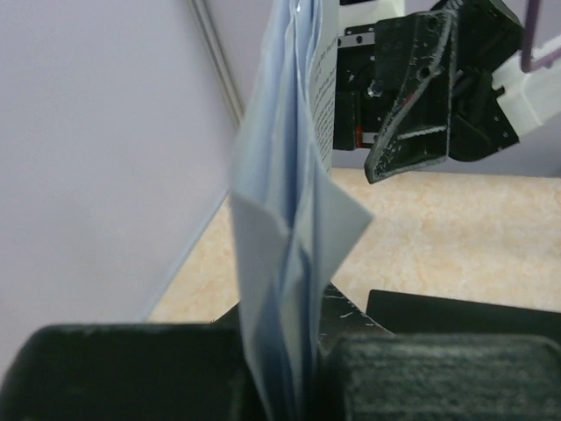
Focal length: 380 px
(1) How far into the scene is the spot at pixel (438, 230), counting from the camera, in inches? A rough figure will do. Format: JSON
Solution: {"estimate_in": 27}
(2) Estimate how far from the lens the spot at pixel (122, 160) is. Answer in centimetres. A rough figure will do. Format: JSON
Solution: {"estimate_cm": 65}
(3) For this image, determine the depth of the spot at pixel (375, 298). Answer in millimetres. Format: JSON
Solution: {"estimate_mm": 611}
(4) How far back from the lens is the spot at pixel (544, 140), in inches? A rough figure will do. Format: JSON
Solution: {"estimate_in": 28}
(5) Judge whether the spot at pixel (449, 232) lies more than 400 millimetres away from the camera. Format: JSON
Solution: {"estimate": true}
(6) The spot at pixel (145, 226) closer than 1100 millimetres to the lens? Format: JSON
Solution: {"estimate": true}
